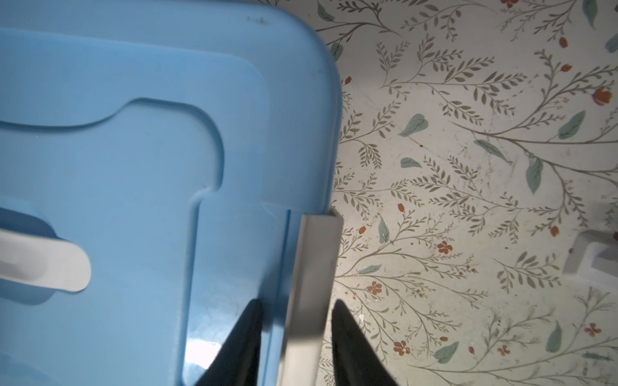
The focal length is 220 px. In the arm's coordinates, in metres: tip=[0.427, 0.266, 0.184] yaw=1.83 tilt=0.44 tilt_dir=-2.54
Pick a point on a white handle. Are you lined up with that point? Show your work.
White handle: pixel (42, 261)
Going straight down, the gripper lands at: (295, 311)
Gap right in the image ≈ -0.126 m
Gap up in the image ≈ 0.016 m
Image right, in the arm's axes = (cos(yaw), sin(yaw)) = (cos(1.83), sin(1.83)) = (-0.256, 0.967)
Image up, in the arm's axes = (-sin(yaw), cos(yaw)) = (-0.967, -0.256)
Move = gap right × image right + gap up × image up = -0.126 × (-0.256, 0.967) + 0.016 × (-0.967, -0.256) = (0.017, -0.126) m
Target = tip + move = (0.427, 0.266) + (0.017, -0.126) = (0.444, 0.140) m
Length of the move = √(0.017² + (-0.126)²) = 0.127 m
Lined up (within 0.02 m)? 0.127 ≥ 0.02, so no
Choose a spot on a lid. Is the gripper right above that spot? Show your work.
Lid: pixel (170, 107)
Going straight down, the gripper lands at: (295, 311)
Gap right in the image ≈ -0.052 m
Gap up in the image ≈ 0.082 m
Image right, in the arm's axes = (cos(yaw), sin(yaw)) = (cos(1.83), sin(1.83)) = (-0.256, 0.967)
Image up, in the arm's axes = (-sin(yaw), cos(yaw)) = (-0.967, -0.256)
Move = gap right × image right + gap up × image up = -0.052 × (-0.256, 0.967) + 0.082 × (-0.967, -0.256) = (-0.066, -0.071) m
Target = tip + move = (0.427, 0.266) + (-0.066, -0.071) = (0.361, 0.195) m
Length of the move = √((-0.066)² + (-0.071)²) = 0.097 m
Lined up (within 0.02 m)? 0.097 ≥ 0.02, so no
